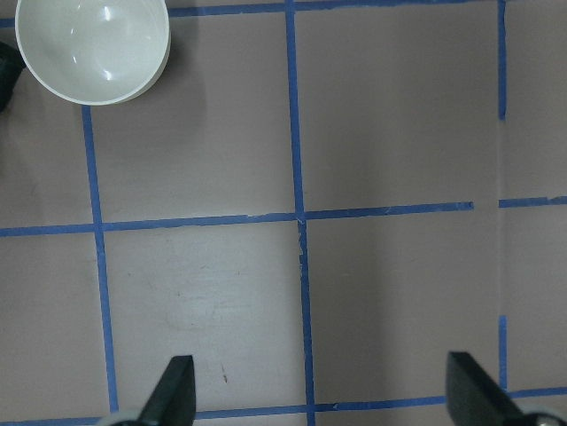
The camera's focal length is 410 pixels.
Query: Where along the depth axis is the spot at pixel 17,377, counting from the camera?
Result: ~49.9 centimeters
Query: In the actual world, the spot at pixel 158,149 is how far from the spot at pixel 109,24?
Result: ~14.9 centimeters
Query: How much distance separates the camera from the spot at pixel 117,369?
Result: ~50.1 centimeters
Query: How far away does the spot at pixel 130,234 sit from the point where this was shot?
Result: ~48.8 centimeters
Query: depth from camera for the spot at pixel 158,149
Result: ~48.2 centimeters
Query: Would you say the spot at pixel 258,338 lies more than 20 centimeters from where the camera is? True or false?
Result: true
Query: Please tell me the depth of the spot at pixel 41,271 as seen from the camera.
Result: ~49.0 centimeters
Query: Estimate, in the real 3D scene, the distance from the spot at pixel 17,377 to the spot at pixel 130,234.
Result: ~22.7 centimeters
